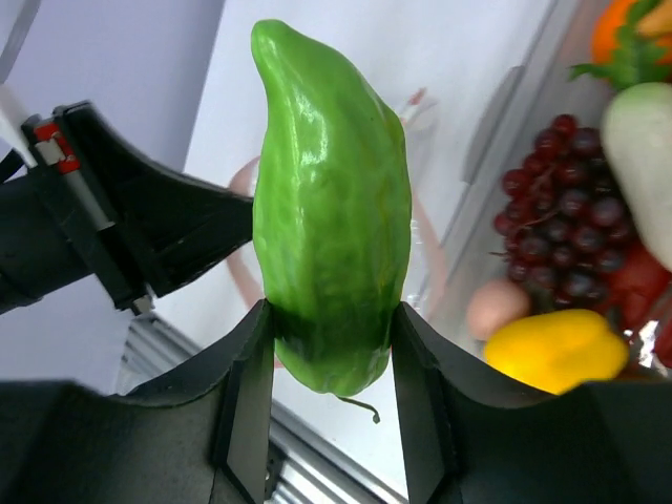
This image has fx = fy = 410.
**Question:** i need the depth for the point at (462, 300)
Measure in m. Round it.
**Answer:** It's 0.39 m away.

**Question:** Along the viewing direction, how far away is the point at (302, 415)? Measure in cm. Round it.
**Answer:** Close to 50 cm.

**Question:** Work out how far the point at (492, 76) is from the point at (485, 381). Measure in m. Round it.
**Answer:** roughly 0.39 m

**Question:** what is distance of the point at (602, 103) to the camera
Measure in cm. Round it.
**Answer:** 33 cm or so.

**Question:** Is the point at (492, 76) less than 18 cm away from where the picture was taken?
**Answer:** nope

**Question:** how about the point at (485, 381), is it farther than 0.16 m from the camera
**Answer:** nope

